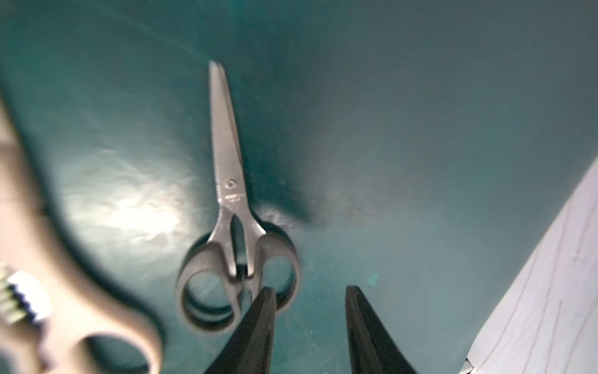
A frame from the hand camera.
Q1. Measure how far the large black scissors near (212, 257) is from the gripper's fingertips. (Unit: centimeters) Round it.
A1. Approximately 4 cm.

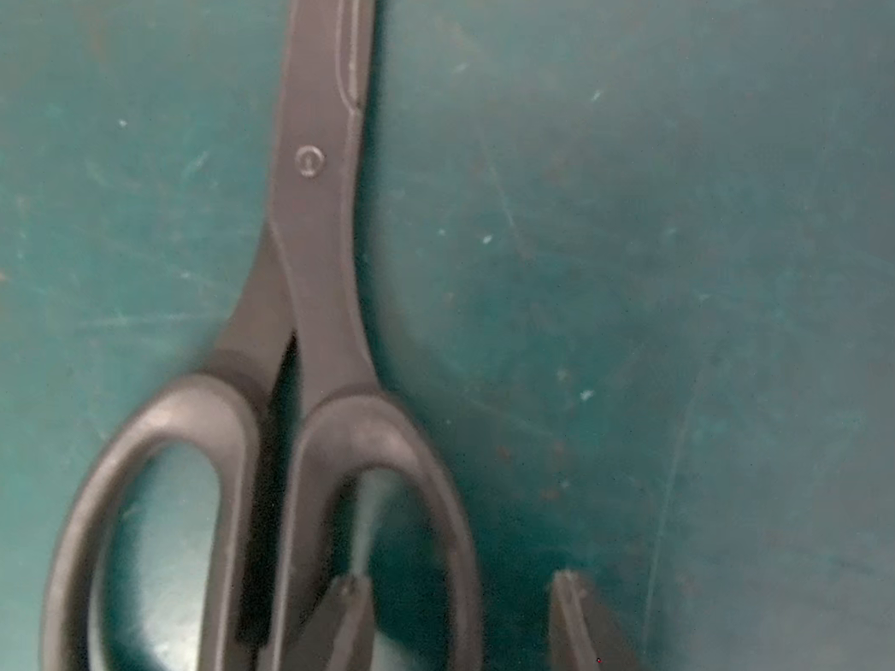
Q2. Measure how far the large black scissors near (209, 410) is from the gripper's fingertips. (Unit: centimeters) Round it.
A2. Approximately 5 cm.

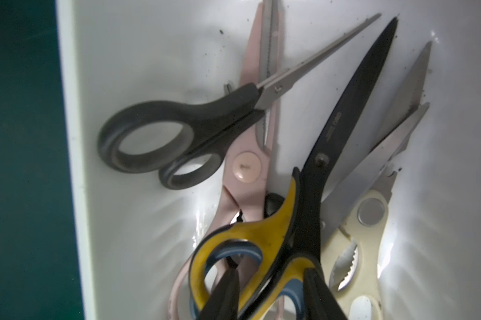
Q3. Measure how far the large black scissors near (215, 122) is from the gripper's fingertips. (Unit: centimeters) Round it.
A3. Approximately 7 cm.

